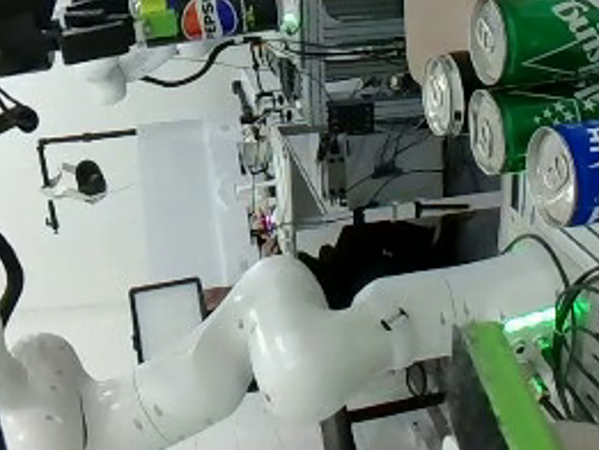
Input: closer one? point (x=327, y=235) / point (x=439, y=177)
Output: point (x=327, y=235)
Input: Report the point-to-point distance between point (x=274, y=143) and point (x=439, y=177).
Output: 1.14 m
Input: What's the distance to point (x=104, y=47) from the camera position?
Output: 0.69 m
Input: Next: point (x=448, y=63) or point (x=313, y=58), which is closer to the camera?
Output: point (x=448, y=63)
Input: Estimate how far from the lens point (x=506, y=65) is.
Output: 0.44 m
